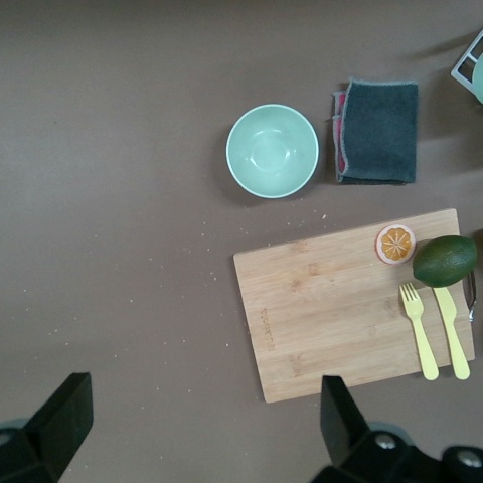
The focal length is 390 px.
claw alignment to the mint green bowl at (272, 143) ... right by 3in, up by 6in
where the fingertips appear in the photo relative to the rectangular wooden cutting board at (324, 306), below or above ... below
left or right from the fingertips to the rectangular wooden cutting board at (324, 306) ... right
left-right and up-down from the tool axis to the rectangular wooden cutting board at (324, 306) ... right by 6in, down by 3in
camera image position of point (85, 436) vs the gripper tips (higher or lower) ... lower
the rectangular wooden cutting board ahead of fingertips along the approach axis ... 16in
